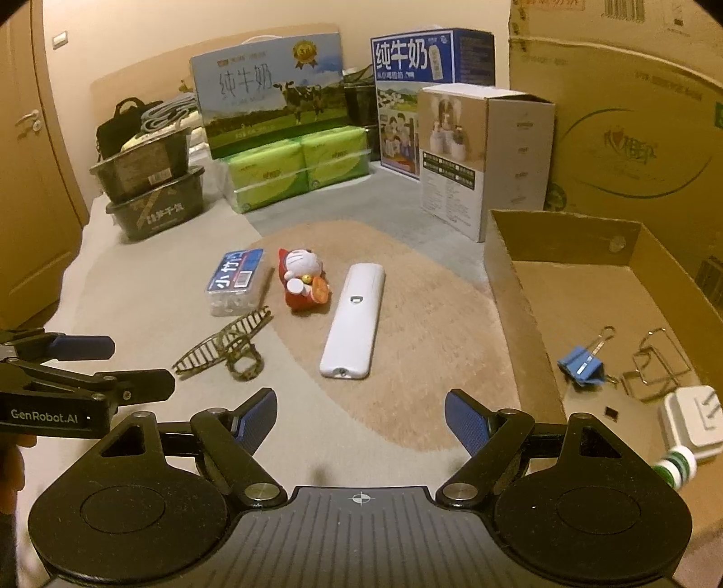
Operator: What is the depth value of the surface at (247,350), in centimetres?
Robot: Approximately 29.0 centimetres
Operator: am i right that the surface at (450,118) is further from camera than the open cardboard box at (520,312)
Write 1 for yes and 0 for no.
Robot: 1
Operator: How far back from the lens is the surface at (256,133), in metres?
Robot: Approximately 0.515 metres
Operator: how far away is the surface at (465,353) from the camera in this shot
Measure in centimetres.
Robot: Approximately 26.7 centimetres
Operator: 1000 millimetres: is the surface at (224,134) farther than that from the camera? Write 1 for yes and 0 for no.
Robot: 0
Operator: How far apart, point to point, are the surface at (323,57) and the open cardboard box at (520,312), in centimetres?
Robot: Approximately 55.9 centimetres
